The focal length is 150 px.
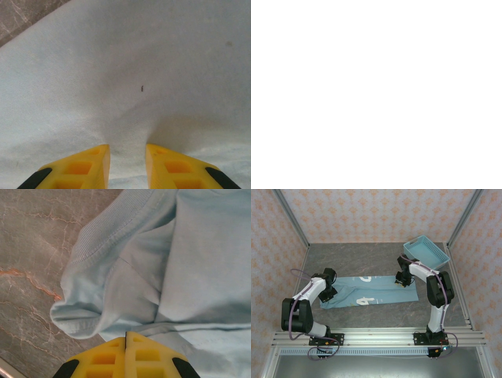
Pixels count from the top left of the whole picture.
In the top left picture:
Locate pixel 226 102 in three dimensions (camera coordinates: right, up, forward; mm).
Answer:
(58, -5, 89)

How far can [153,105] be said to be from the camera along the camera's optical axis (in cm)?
9.9

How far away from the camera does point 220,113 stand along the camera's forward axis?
93 millimetres

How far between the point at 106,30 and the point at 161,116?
6.3cm

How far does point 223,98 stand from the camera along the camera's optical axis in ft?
0.290

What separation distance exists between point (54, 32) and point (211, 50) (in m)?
0.088

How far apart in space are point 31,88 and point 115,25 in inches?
3.08

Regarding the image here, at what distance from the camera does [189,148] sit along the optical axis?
0.358ft

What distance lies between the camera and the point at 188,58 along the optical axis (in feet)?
0.270

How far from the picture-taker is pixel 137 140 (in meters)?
0.115

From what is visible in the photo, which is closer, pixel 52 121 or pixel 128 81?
pixel 128 81

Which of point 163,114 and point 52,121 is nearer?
point 163,114

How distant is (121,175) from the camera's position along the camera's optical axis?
136 mm

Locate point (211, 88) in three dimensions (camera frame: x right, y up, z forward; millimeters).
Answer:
(48, 3, 87)

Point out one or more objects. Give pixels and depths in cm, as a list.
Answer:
- t-shirt [129,78]: 9.4 cm

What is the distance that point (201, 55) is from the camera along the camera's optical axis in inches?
3.16

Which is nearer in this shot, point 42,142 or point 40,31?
point 40,31

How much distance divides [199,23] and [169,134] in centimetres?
7.1
